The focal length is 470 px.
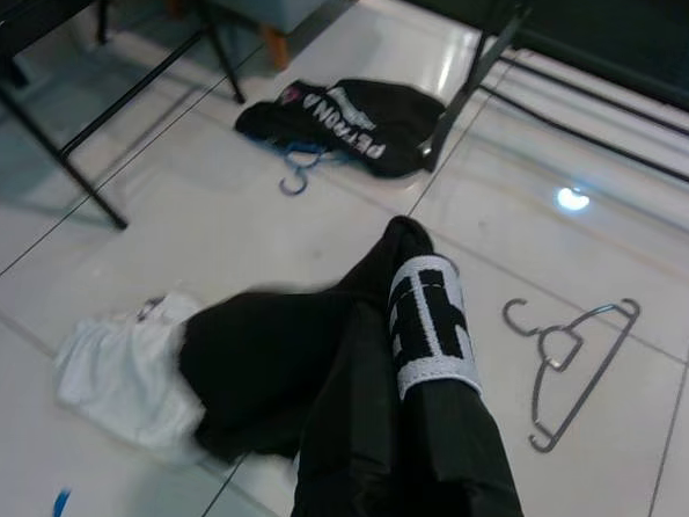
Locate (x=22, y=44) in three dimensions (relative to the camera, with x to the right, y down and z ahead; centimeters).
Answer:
(-43.9, -29.2, 64.7)

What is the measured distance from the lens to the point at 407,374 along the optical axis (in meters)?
0.075

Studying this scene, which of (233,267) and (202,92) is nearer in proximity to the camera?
(233,267)

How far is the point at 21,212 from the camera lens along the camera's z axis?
36.59 inches

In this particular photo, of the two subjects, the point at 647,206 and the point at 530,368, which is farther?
the point at 647,206

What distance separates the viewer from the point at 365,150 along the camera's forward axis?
96.4 centimetres

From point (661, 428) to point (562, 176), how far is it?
516mm

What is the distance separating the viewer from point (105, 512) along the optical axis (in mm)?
714

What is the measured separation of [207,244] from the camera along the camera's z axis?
907 millimetres

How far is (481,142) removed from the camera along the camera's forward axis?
1032 mm

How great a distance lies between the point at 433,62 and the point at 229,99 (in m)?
0.509

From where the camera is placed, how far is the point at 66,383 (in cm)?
79.0

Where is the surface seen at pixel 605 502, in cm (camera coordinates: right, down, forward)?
(39.0, 36.5, 69.0)

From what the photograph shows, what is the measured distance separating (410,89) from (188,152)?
50.9 centimetres

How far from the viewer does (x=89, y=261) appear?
88.6cm

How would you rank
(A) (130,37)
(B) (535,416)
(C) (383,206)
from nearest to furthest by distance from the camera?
(B) (535,416) → (C) (383,206) → (A) (130,37)

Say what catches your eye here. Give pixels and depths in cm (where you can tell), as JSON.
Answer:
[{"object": "thin grey wire hanger", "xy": [566, 372]}, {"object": "white lettered band", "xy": [432, 326]}, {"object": "crumpled white cloth", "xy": [123, 374], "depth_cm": 78.1}]

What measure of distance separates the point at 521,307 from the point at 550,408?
0.584 feet
